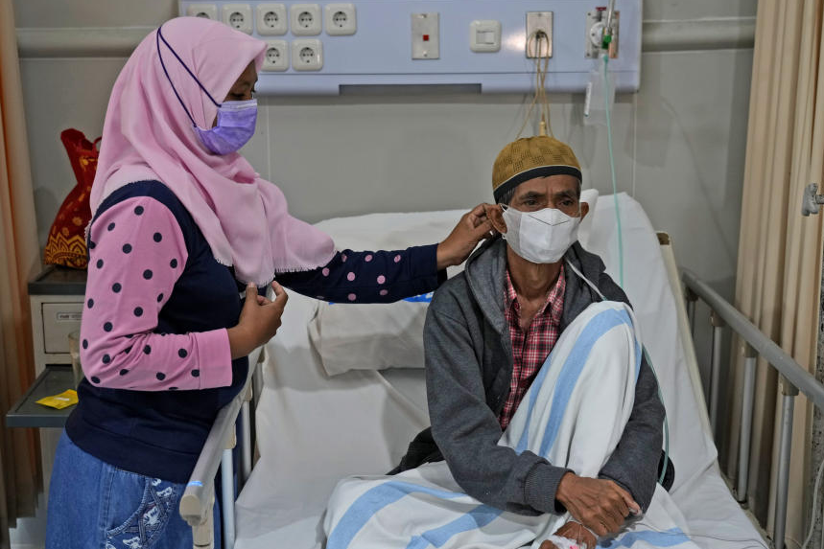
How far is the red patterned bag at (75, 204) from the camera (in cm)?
265.0
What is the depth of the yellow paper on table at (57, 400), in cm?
233.4
